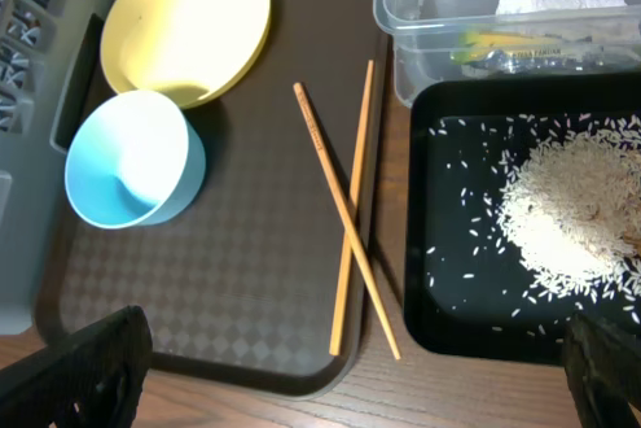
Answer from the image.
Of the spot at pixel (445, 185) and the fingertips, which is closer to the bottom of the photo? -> the fingertips
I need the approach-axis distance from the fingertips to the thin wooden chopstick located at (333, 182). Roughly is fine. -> 9 inches
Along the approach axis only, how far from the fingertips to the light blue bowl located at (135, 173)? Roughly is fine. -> 11 inches
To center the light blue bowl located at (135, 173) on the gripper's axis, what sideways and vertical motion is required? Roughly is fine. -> 8 inches to the left, 3 inches down
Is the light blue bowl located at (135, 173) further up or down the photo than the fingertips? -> up
